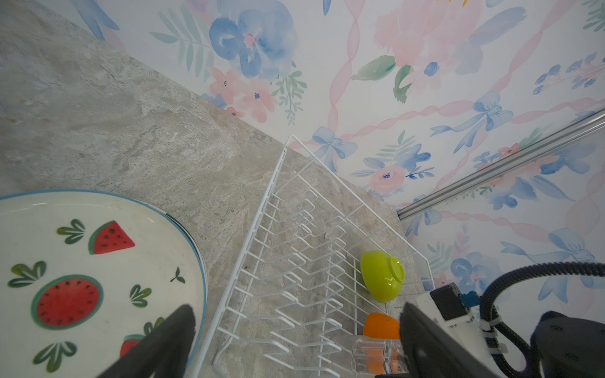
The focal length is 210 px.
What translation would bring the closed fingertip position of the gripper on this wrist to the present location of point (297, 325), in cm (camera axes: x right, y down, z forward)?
(0.1, 14.9, 25.0)

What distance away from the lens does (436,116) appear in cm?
54.9

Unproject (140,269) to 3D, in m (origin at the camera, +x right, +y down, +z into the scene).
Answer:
(-0.164, 0.073, 0.221)

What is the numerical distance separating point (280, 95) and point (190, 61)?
0.181 m

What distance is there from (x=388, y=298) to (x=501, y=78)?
53.3 cm

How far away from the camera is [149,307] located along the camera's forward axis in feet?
0.693

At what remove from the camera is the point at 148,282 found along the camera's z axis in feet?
0.722

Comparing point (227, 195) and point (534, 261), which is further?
point (534, 261)

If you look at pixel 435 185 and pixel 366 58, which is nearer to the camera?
pixel 366 58

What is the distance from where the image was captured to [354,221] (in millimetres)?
610

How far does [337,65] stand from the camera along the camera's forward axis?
433 millimetres

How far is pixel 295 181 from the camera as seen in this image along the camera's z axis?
0.511 metres

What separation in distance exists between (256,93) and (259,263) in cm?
33.2

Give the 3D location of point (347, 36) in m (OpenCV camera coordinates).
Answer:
(0.092, -0.276, 0.393)

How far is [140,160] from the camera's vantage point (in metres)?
0.298

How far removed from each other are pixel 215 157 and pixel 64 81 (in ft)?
0.679

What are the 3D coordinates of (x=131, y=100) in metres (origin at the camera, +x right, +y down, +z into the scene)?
(-0.260, -0.137, 0.331)

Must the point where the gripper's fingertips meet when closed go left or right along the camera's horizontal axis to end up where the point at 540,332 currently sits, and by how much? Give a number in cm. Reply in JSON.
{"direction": "right", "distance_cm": 21.0}

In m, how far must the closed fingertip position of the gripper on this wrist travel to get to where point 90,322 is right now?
0.202

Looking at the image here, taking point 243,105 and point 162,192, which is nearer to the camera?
point 162,192

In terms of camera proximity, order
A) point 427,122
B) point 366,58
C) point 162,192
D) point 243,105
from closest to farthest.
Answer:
1. point 162,192
2. point 366,58
3. point 243,105
4. point 427,122

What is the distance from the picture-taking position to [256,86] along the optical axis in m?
0.450

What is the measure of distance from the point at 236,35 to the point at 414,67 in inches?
14.37

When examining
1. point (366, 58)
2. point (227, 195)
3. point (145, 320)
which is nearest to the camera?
point (145, 320)

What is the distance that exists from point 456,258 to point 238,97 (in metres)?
0.835

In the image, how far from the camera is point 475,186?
2.453 ft

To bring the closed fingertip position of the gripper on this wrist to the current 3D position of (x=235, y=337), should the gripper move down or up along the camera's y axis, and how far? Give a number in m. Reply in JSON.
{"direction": "down", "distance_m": 0.115}
